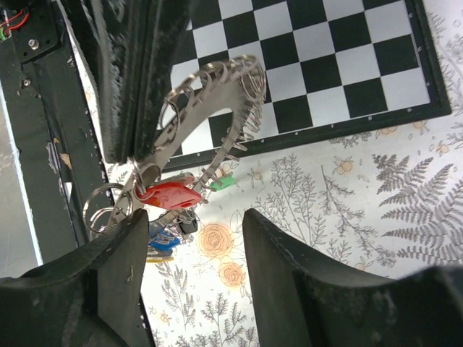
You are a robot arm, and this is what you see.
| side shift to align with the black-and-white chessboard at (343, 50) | Right: 0.151 m. |
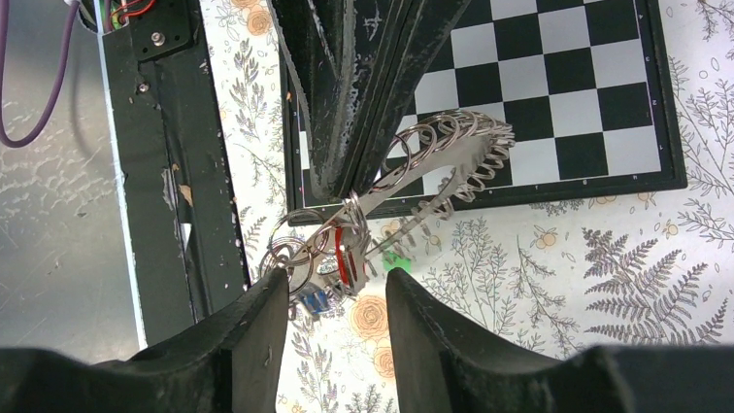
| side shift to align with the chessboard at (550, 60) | Right: 0.174 m. |
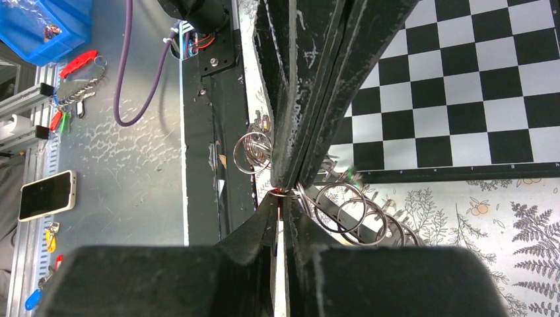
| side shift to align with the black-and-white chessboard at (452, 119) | Right: 0.190 m. |
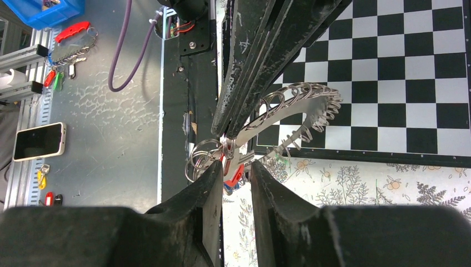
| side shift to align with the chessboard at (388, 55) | Right: 0.227 m. |
